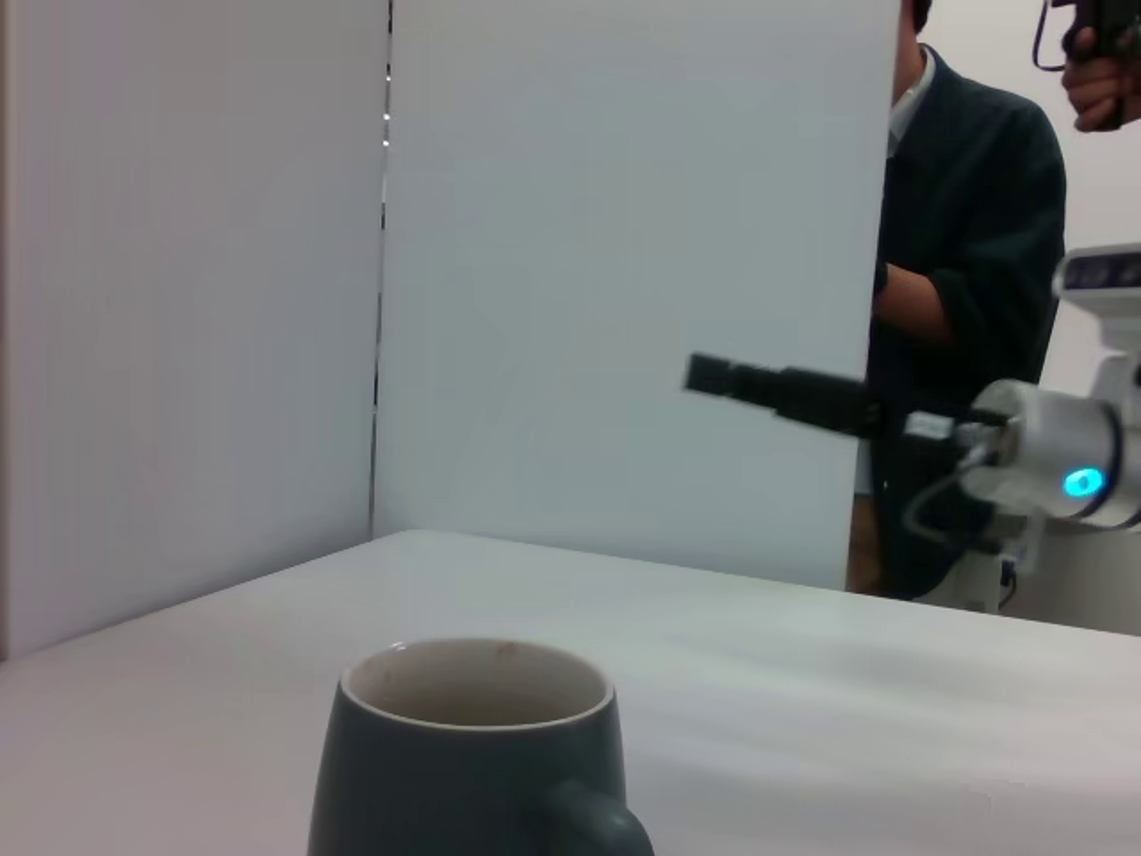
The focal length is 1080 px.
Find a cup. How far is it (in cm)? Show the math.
Location: (473, 748)
Endpoints: (325, 748), (621, 748)
Apparent span = 621 - 325 = 296 px
Physical span ~ 8.0 cm
Distance = focal length * physical span / apparent span = 1080 * 8.0 / 296 = 29.2 cm
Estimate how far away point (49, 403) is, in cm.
58.0
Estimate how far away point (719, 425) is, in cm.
85.8
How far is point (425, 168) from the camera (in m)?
0.909
